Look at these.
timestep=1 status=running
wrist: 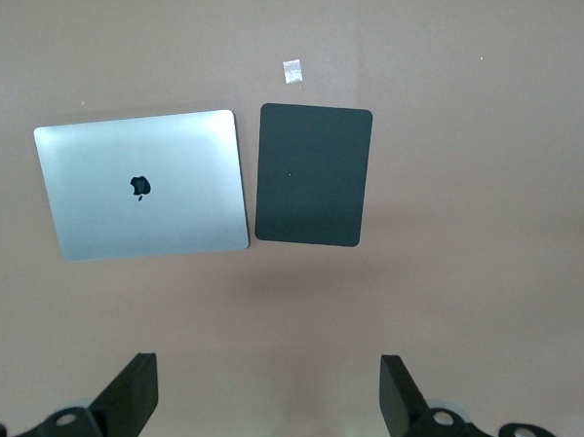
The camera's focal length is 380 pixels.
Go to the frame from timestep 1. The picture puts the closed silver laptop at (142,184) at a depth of 57.0 centimeters.
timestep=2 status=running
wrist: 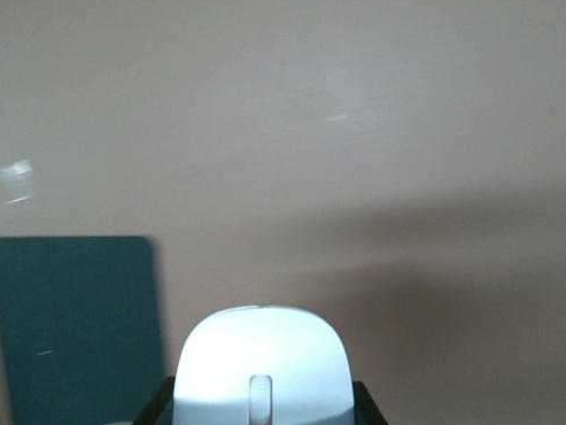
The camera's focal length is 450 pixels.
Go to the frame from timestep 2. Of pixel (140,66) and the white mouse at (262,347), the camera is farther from pixel (140,66).
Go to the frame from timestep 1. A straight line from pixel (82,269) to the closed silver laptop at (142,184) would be 18.4 centimeters long.
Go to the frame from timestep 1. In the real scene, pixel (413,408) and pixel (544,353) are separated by 65.2 centimeters, point to point.
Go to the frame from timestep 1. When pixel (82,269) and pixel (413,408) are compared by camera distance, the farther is pixel (82,269).
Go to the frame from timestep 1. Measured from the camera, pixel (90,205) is 58.2 centimeters away.
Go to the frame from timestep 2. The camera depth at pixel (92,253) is 35.9 centimeters.
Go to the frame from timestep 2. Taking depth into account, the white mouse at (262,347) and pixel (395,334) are 20.6 centimeters apart.
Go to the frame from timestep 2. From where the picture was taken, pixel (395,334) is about 31.9 centimeters away.
